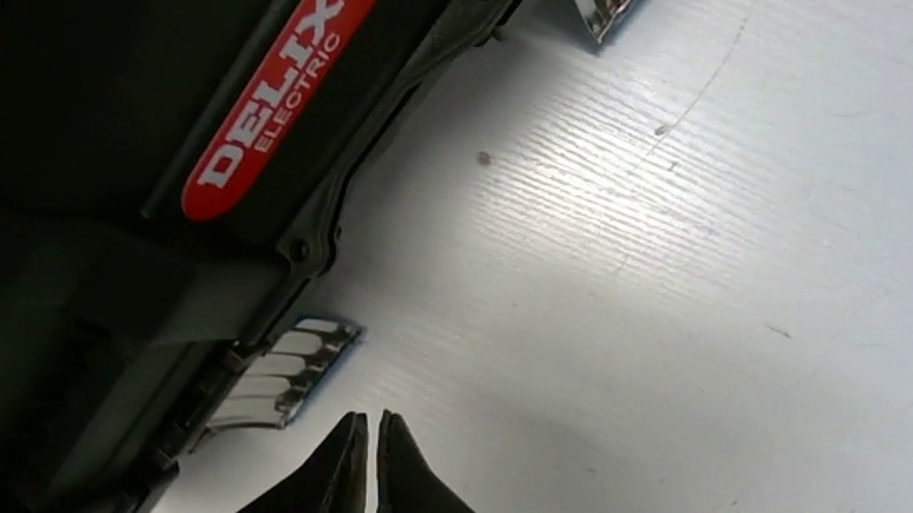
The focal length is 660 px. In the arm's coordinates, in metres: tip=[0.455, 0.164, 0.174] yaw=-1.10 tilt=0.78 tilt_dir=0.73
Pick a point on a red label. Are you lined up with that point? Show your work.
Red label: at (291, 79)
Spot straight below the gripper: (471, 344)
Error right in the picture: about -0.024 m
Error up in the picture: about 0.081 m
Picture right, in the arm's axes = (cos(yaw), sin(yaw)) = (cos(-1.10), sin(-1.10)) = (0.454, -0.891)
Picture up, in the arm's axes = (-sin(yaw), cos(yaw)) = (0.891, 0.454)
Move = error right * picture right + error up * picture up = -0.024 * (0.454, -0.891) + 0.081 * (0.891, 0.454) = (0.061, 0.058) m
Target = tip + move = (0.455, 0.164) + (0.061, 0.058) = (0.516, 0.222) m
Length of the move = sqrt(0.061^2 + 0.058^2) = 0.084 m
Lined up (within 0.02 m)? 0.084 >= 0.02, so no
